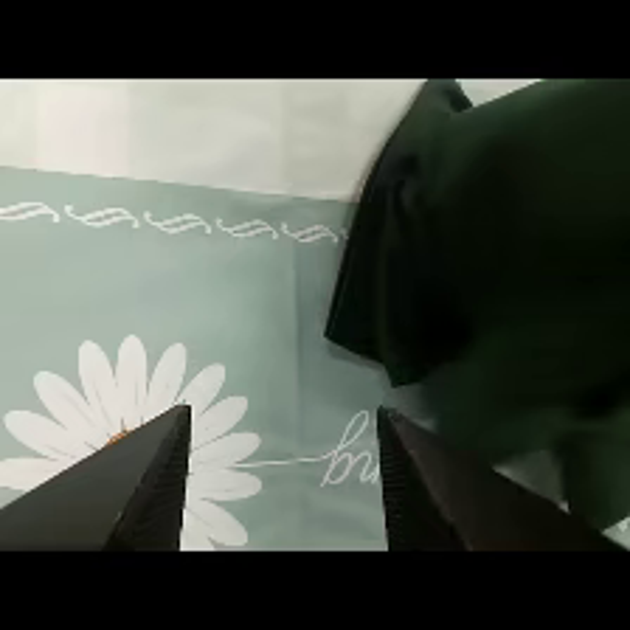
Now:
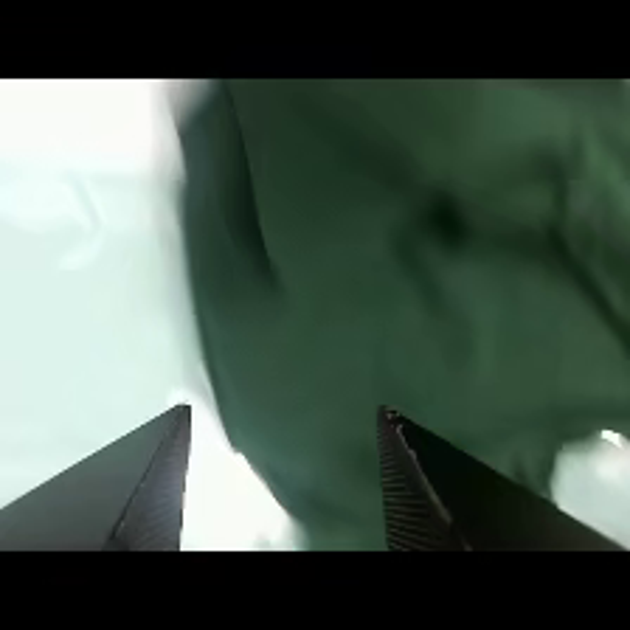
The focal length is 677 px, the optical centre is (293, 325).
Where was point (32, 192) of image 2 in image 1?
out of view
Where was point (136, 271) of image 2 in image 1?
out of view
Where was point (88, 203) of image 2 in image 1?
out of view
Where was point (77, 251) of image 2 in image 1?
out of view
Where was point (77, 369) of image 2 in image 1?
out of view
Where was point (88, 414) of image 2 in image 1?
out of view
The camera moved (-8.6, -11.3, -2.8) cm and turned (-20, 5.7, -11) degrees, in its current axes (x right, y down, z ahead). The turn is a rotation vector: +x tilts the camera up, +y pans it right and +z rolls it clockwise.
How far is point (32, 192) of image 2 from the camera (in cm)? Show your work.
Match in image 1: out of view, so can't triangulate
Depth ≈ 22.7 cm
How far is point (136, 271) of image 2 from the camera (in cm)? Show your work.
Match in image 1: out of view, so can't triangulate
Depth ≈ 25.4 cm
